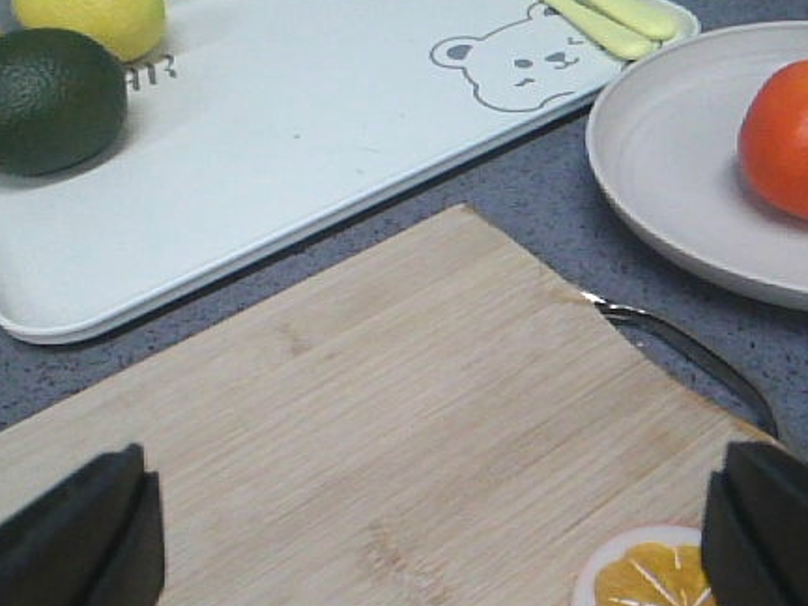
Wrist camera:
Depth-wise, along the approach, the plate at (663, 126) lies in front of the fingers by 34 centimeters.
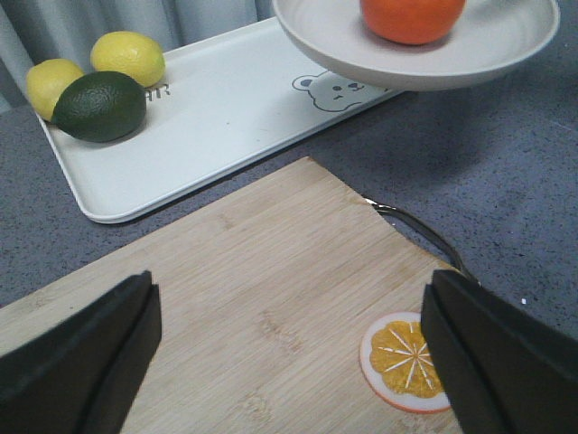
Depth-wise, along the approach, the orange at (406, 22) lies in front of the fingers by 23 centimeters.
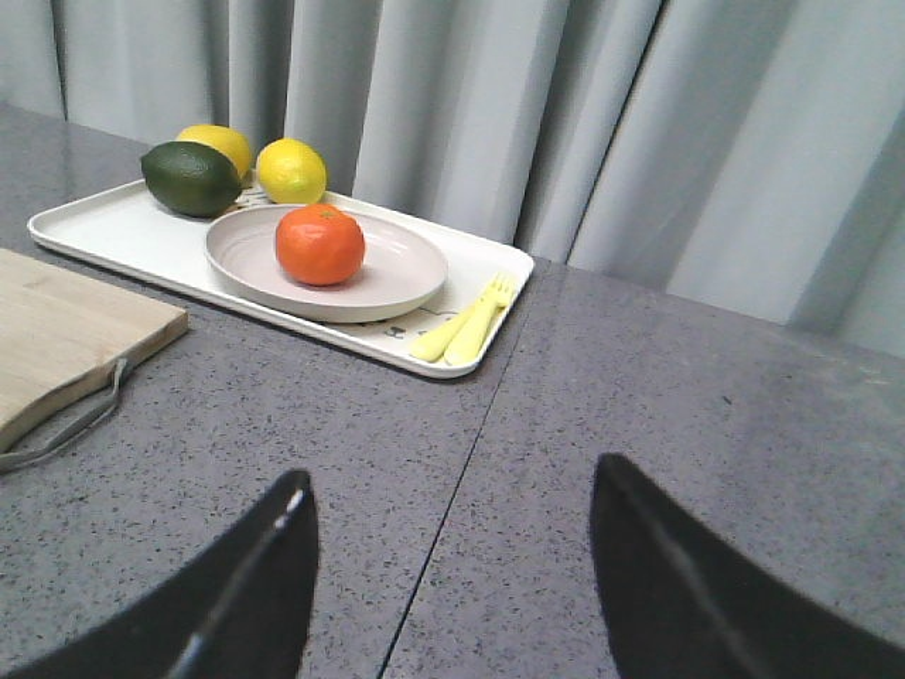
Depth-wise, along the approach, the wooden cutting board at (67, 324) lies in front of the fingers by 32 centimeters.
